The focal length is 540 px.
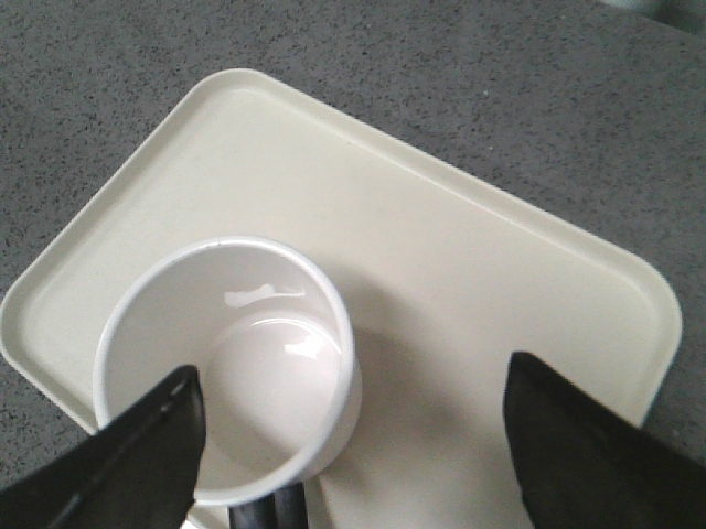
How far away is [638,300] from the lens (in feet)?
0.865

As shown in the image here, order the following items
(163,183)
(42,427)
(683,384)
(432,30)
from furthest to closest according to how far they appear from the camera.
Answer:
(432,30)
(163,183)
(42,427)
(683,384)

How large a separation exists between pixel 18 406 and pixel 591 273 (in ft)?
0.990

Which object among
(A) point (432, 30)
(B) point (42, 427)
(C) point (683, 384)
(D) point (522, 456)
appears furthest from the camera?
(A) point (432, 30)

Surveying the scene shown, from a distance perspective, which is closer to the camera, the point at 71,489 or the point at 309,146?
the point at 71,489

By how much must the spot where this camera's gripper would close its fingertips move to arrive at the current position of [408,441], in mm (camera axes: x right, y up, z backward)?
(23, -56, -135)

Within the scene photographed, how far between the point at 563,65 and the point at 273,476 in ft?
0.941

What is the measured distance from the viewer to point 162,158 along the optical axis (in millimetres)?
330

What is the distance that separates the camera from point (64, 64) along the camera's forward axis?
14.90 inches

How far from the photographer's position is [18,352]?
11.60 inches

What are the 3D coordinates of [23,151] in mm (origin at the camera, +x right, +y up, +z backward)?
(-214, 65, -351)

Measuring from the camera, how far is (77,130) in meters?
0.353

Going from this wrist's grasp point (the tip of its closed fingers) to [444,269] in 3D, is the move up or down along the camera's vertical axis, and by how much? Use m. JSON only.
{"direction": "up", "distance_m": 0.023}

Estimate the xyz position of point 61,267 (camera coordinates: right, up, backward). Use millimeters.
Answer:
(-166, -8, -305)

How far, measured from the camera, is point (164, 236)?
311 millimetres

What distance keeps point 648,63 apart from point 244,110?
24.6 centimetres

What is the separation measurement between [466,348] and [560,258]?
69 mm

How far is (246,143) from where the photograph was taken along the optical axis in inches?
13.03

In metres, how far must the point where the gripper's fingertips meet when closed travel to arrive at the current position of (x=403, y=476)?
0.148

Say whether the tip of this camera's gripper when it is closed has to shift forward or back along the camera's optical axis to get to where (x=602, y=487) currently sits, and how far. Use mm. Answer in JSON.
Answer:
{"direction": "back", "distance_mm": 41}

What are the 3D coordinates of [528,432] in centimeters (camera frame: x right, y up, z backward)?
(3.3, -3.4, -10.3)

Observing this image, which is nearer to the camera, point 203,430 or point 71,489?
point 71,489

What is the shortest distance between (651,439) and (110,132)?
0.351 metres

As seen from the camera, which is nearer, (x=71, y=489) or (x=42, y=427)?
(x=71, y=489)

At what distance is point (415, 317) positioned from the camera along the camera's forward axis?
275 mm

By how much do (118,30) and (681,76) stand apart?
1.210 feet

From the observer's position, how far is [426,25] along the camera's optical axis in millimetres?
355
